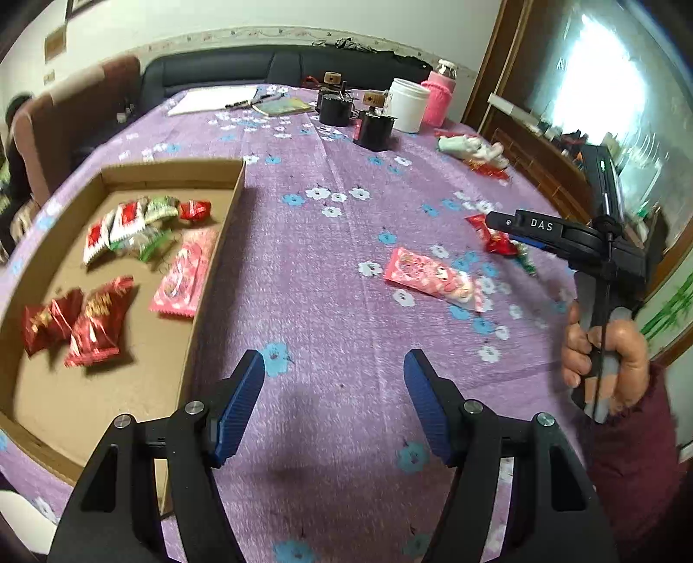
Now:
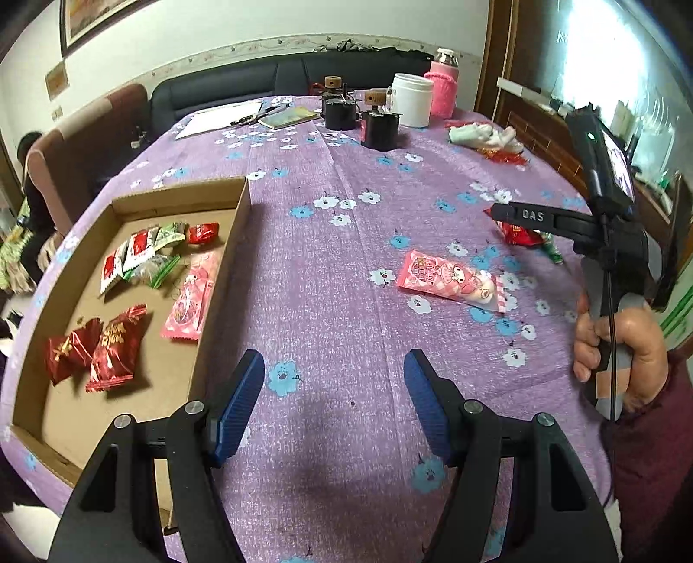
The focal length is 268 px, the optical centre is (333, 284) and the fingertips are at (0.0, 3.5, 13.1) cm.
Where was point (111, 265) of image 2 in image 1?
[97, 234]
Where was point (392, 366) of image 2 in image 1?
[378, 352]
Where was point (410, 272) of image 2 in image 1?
[397, 267]
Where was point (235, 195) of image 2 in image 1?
[230, 176]
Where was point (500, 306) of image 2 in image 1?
[477, 306]
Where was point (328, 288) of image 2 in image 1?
[319, 275]
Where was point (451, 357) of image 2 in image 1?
[432, 349]
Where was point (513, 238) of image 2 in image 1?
[491, 246]
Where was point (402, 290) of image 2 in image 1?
[389, 283]
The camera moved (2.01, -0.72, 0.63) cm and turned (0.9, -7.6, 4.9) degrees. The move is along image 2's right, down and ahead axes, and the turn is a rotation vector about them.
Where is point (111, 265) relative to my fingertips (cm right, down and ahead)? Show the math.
Match in image 1: (97, 234)
Lens distortion: too large to triangulate
Depth ≈ 19.7 cm
Right of the camera ≈ -21.9 cm
Down from the camera ≈ -1.9 cm
Offset = (right, down, depth) − fingertips = (-21.9, -1.9, 19.7) − (0.0, 3.5, 13.1) = (-21.9, -5.4, 6.6) cm
Between the fingers? no
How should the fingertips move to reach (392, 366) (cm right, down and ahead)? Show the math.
Match in image 1: (378, 352)
Lens distortion: small
Corrected for the turn = (378, 352) rotated by (-0.9, 7.6, -4.9) degrees = (422, 353)
Disparity in x = 422 − 392 = 30 px
Pixels from centre = 422 − 333 = 89 px
Depth = (focal length × move right − pixels from centre × move ahead) / disparity = (268 × 2.01 − 89 × 0.63) / 30 = (538.68 − 56.07) / 30 = 482.61 / 30 = 16.1 cm
Right of the camera ≈ 3.7 cm
Down from the camera ≈ 5.2 cm
Offset = (right, down, depth) − fingertips = (3.7, 5.2, 16.1) − (0.0, 3.5, 13.1) = (3.7, 1.7, 3.0) cm
Between the fingers? no
